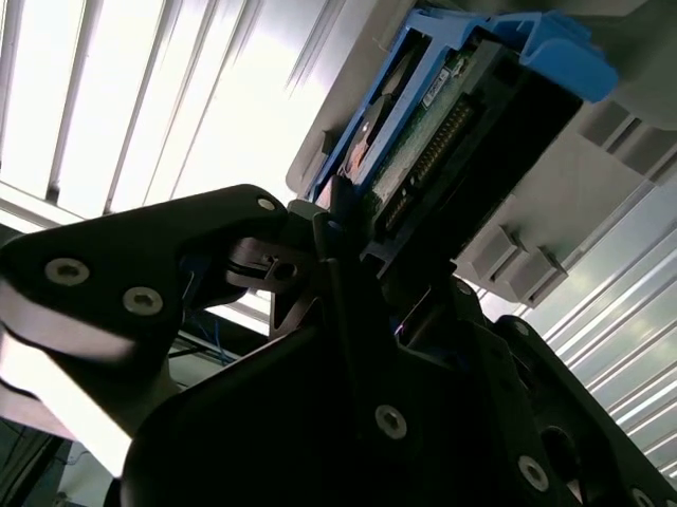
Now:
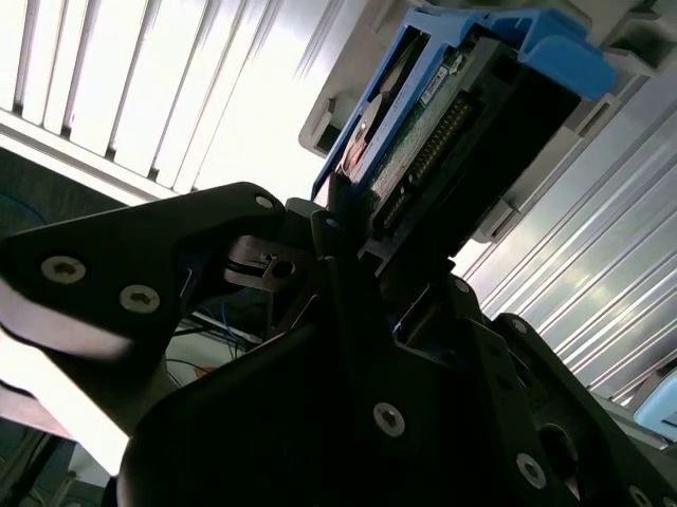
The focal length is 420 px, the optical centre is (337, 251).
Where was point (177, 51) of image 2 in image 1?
[130, 61]
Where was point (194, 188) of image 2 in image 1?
hidden
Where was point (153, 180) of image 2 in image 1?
hidden
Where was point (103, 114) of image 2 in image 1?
[41, 140]
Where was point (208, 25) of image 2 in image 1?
[170, 27]
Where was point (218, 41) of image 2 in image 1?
[183, 48]
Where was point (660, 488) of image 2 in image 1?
on the gripper
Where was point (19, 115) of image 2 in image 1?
out of view
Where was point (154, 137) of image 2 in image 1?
[108, 169]
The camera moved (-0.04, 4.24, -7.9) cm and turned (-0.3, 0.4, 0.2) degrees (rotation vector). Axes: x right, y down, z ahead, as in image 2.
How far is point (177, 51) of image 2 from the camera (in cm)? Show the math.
In image 1: (130, 61)
Lens distortion: small
Without the rotation = (130, 61) rotated by (0.3, -0.4, -0.2) degrees = (125, 58)
Shift in x = 125 − 177 = -52 px
Pixels from centre = 125 − 337 = -212 px
Depth = (focal length × move right − pixels from centre × move ahead) / shift = (420 × (-0.04) − (-212) × (-7.9)) / (-52) = (-16.8 − 1674.8) / (-52) = -1691.6 / (-52) = 32.5 cm
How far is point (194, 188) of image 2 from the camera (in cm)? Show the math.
In image 1: hidden, so can't triangulate
Depth by eye ≈ 39.2 cm
